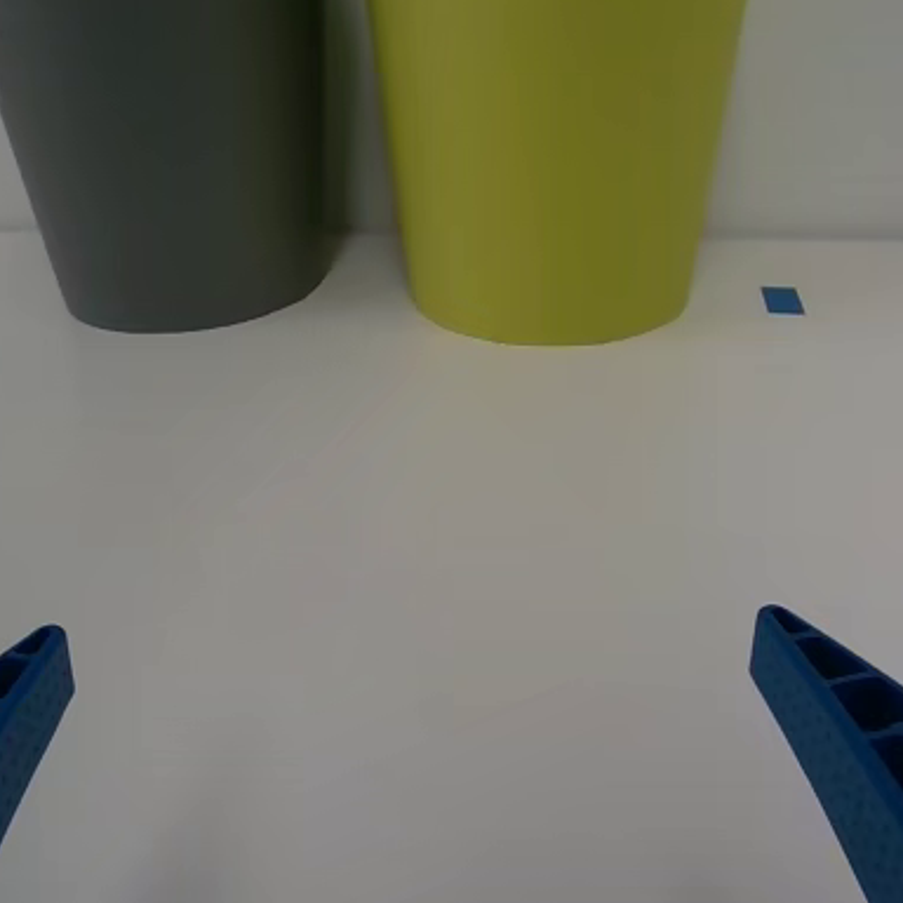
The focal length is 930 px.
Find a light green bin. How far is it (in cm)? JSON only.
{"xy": [551, 69], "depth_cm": 39.7}
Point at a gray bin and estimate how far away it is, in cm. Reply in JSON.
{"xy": [146, 69], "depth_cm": 42.6}
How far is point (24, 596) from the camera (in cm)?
31.1
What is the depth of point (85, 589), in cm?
31.3
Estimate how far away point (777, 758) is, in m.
0.239
